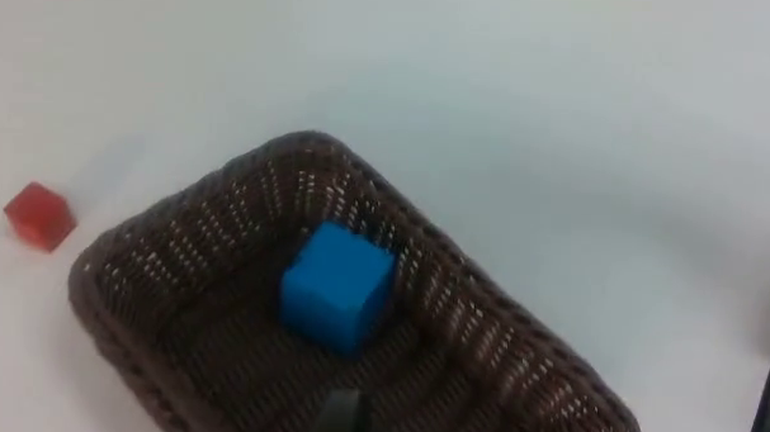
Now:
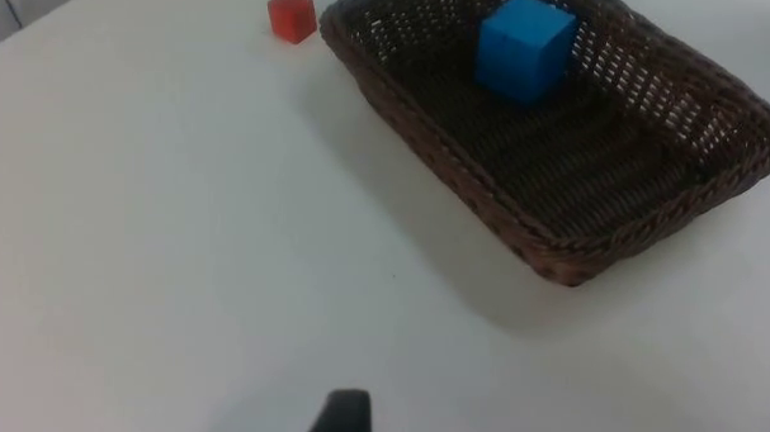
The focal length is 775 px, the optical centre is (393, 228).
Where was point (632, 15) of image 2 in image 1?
[461, 258]
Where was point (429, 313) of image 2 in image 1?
out of view
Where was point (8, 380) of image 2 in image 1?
out of view
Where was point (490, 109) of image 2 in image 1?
[299, 360]
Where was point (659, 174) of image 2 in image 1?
out of view
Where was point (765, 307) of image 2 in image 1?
out of view
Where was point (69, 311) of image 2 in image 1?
out of view
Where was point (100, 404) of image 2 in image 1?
out of view
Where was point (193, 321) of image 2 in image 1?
out of view
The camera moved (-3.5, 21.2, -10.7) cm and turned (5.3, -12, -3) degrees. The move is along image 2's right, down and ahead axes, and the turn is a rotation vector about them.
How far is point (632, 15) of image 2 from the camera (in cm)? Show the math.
Match in image 1: (461, 258)
Lens distortion: small
Corrected for the turn = (461, 258) rotated by (-5.3, 12, 3) degrees = (628, 341)
Disparity in y = 341 − 15 = 326 px
Pixels from centre = 341 − 228 = 113 px
Depth = (focal length × move down − pixels from centre × move ahead) / disparity = (775 × 21.2 − 113 × (-10.7)) / 326 = (16430 − (-1209.1)) / 326 = 17639.1 / 326 = 54.1 cm
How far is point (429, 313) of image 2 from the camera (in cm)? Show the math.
Match in image 1: out of view, so can't triangulate
Depth ≈ 47.3 cm
